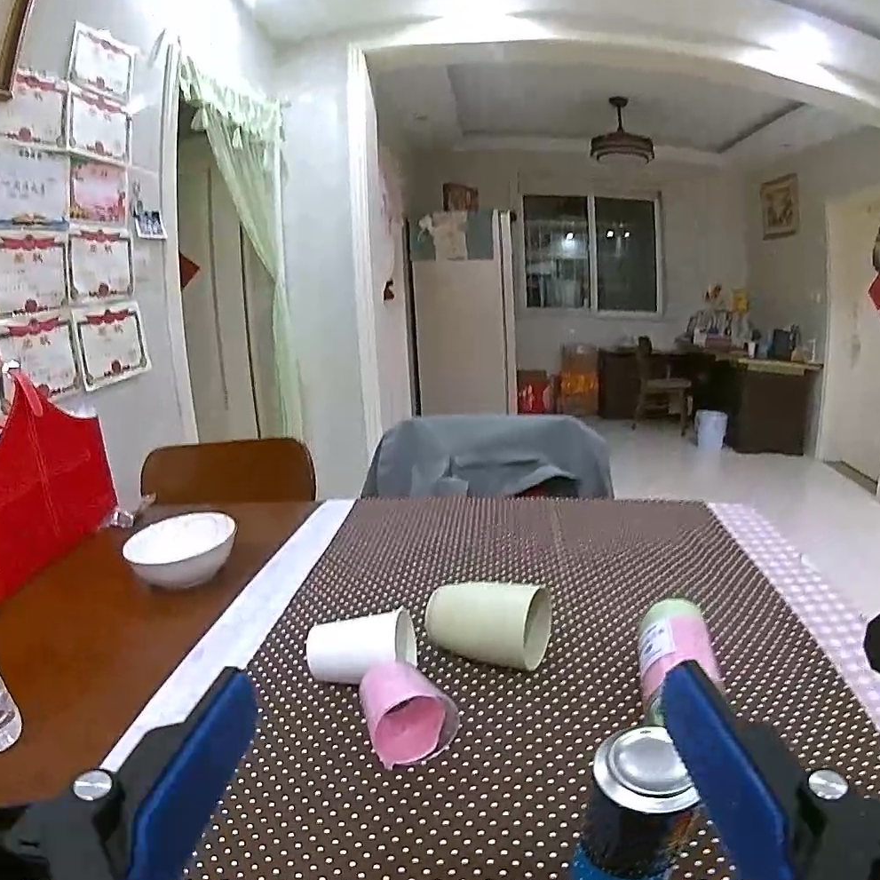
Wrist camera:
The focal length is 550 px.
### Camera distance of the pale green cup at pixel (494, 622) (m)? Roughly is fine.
Approximately 0.48 m.

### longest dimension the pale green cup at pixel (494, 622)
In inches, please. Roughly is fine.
Approximately 5 in.

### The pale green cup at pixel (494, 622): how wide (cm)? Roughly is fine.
Approximately 7 cm.

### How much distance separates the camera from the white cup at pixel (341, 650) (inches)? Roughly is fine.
Approximately 18 in.

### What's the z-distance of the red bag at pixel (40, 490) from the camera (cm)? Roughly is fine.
Approximately 73 cm.

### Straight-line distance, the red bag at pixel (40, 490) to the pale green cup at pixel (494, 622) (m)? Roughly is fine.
Approximately 0.79 m.

